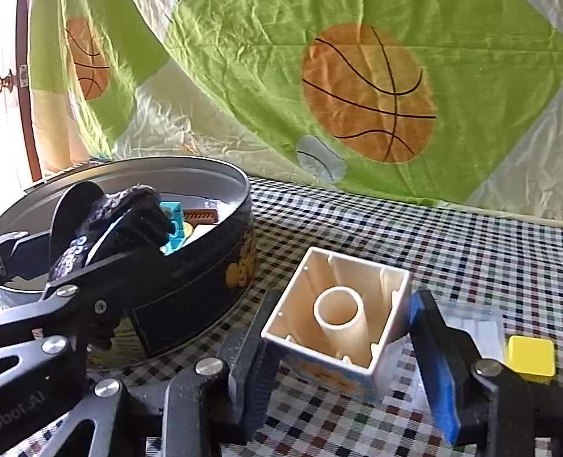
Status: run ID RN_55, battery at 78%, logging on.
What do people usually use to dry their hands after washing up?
A towel
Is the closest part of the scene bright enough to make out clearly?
Yes, it's well lit
Compared with pixel (161,315), is the cream toy block at (342,330) farther from the camera? Answer yes or no.
No.
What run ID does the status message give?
The run ID is RN_55.
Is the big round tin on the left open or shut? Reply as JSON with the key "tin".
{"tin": "open"}
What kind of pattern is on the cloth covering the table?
Small checks
